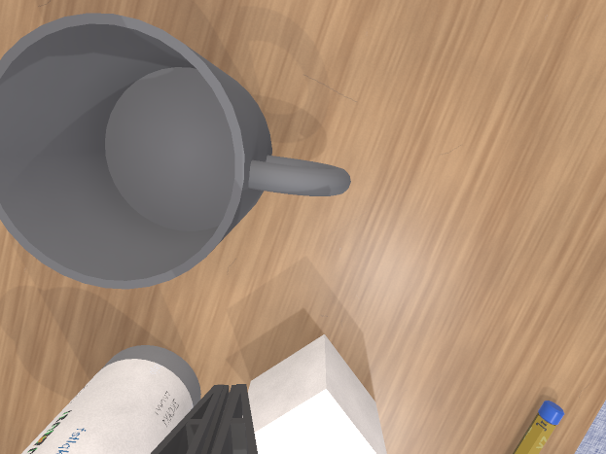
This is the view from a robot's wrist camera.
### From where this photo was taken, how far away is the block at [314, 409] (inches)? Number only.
7.1

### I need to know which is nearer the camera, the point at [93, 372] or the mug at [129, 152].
mug at [129, 152]

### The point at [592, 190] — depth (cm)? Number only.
20.7

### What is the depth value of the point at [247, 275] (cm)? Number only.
22.3

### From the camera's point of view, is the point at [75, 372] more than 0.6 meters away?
No

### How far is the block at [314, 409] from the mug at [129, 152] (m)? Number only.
0.151

